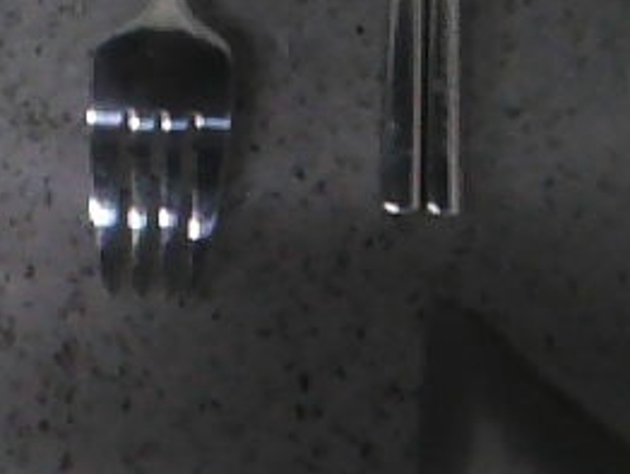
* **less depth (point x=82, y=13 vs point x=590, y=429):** Point x=590, y=429
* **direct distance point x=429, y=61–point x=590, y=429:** 12.2 cm
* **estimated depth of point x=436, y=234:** 21.4 cm
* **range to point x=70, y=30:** 20.5 cm
